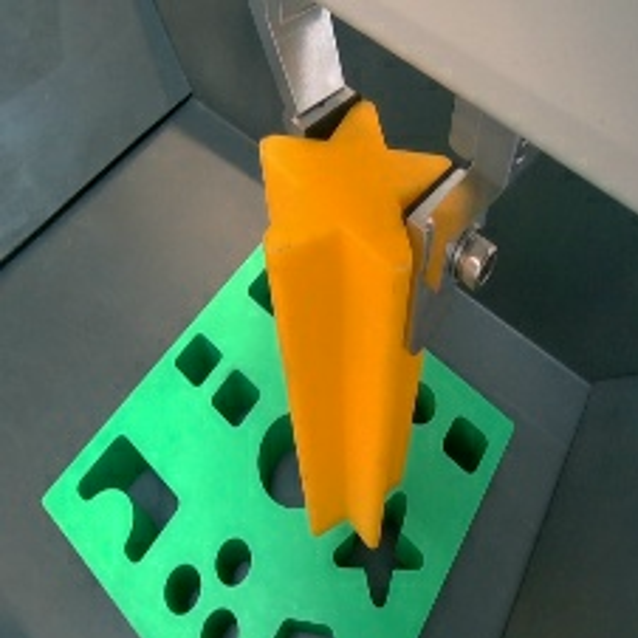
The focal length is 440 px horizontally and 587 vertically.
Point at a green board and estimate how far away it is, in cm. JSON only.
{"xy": [193, 532], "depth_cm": 27.9}
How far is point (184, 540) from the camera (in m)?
0.278
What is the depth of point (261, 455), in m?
0.307
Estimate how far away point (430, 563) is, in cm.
27.8
